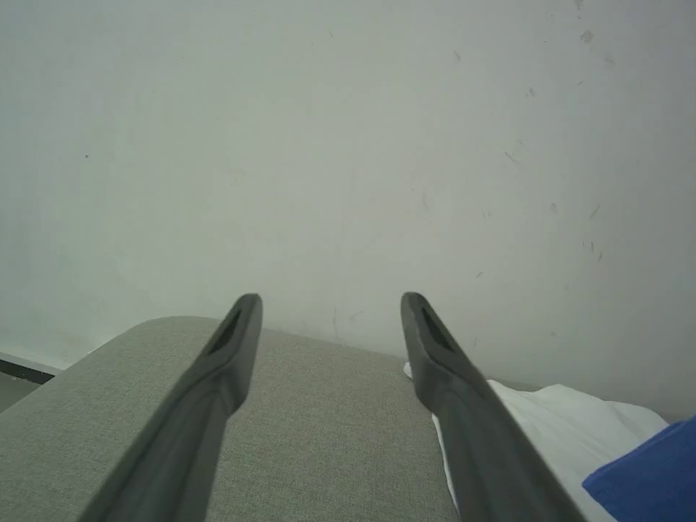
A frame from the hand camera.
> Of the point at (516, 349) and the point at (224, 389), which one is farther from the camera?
the point at (516, 349)
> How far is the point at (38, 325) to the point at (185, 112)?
57.3cm
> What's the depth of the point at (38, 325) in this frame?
73.9cm
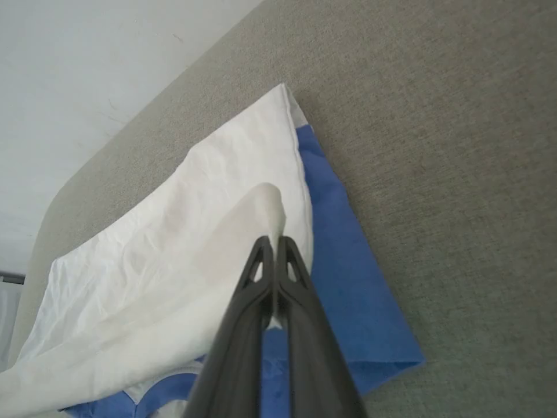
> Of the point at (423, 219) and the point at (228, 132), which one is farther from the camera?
the point at (228, 132)
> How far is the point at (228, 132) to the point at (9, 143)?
73.6cm
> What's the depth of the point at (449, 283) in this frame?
12.5cm
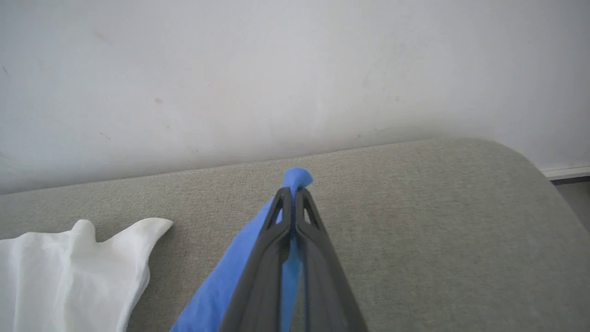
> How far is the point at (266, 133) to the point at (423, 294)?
25.7cm
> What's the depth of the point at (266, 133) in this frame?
33.2cm
